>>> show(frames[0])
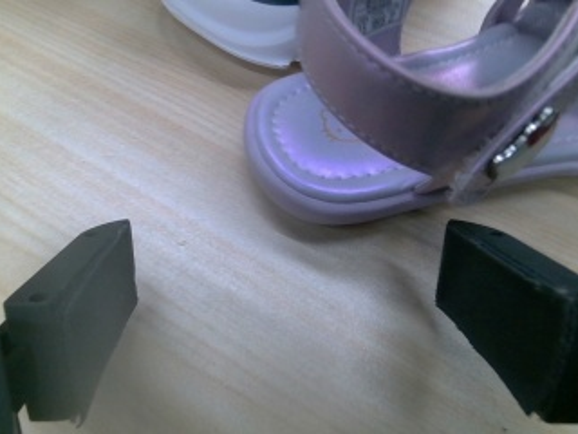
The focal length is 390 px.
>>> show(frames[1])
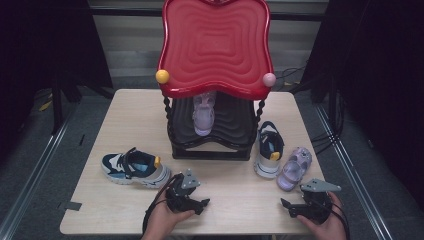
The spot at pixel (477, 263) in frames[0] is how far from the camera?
approximately 8.0 cm
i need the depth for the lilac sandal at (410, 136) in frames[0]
approximately 7.7 cm
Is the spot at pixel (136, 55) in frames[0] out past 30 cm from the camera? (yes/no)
no
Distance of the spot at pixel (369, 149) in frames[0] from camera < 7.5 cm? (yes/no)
no
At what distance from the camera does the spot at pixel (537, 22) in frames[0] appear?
approximately 13.0 cm
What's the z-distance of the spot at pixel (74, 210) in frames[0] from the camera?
approximately 11.3 cm
